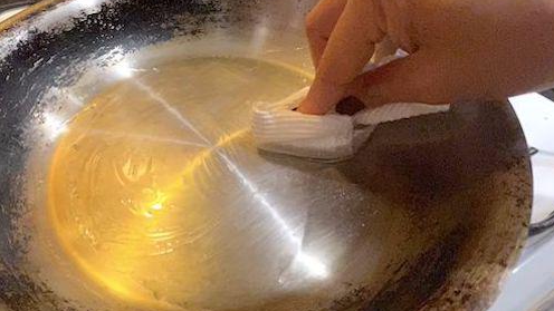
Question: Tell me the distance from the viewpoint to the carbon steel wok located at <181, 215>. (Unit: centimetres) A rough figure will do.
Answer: About 39 cm.

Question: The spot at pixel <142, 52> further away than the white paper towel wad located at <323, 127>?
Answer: Yep.

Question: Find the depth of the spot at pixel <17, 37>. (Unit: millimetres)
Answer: About 425 mm.

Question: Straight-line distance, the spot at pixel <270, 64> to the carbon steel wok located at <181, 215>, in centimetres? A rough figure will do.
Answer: About 14 cm.

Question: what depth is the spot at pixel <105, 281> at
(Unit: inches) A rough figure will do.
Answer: About 14 in.

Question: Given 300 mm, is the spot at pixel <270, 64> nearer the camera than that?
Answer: Nope.

